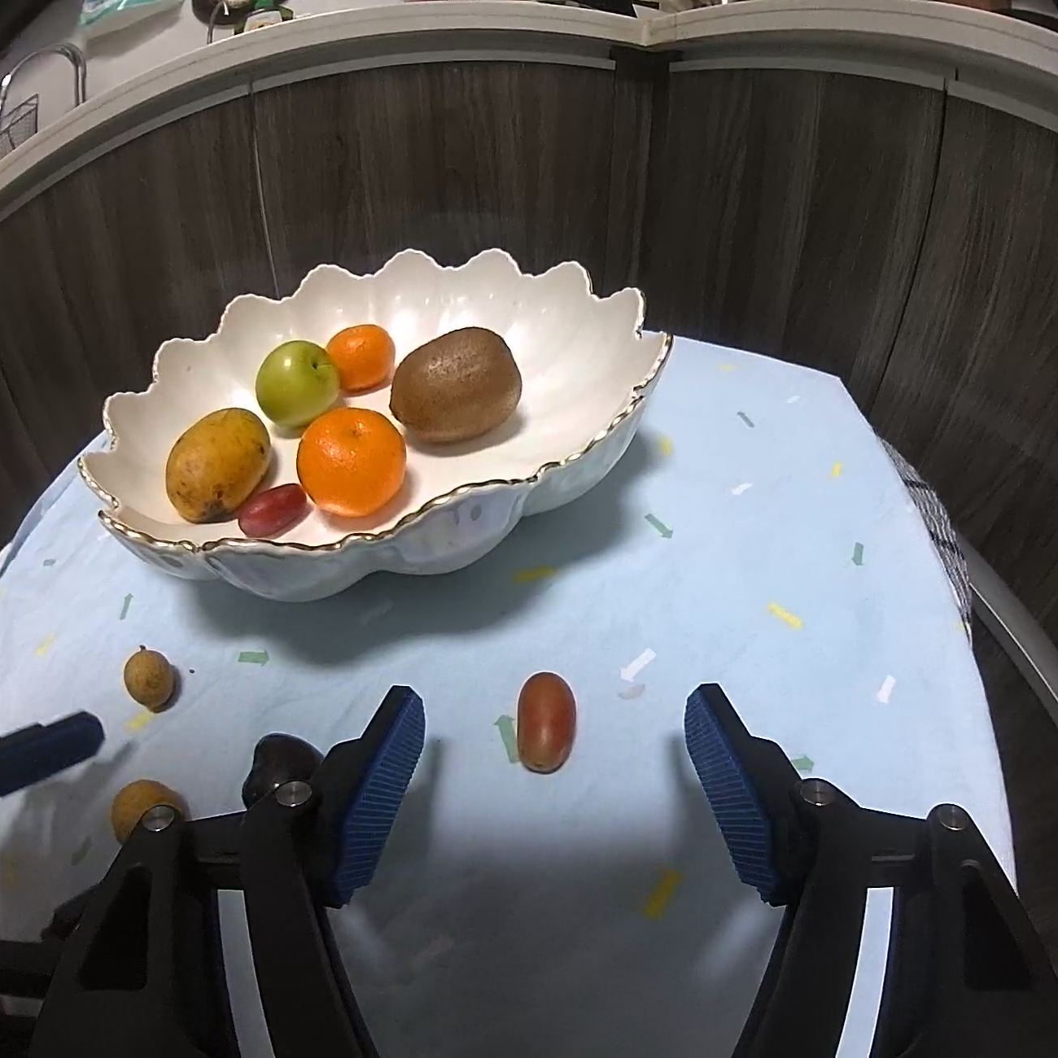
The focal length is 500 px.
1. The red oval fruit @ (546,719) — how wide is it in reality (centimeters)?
Probably around 1.8 cm.
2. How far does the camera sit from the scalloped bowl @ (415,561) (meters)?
0.142 m from the camera.
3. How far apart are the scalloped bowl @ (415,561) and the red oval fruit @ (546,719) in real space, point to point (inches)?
I'd say 2.3 in.
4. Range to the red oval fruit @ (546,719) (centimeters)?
I'd estimate 13.7 cm.
